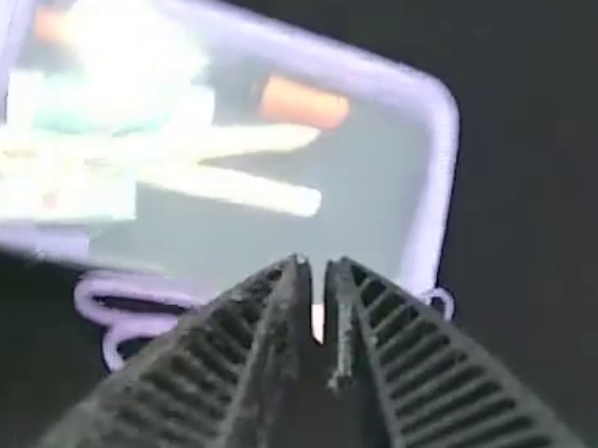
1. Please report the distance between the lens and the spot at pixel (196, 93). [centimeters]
35.1 centimeters.
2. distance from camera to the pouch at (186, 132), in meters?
0.348 meters.
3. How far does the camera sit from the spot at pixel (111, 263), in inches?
13.1 inches.
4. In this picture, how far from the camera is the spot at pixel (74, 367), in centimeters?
32.5 centimeters.
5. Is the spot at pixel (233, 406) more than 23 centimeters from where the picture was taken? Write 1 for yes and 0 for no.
0
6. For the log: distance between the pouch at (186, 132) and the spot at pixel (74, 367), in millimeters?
112 millimeters.
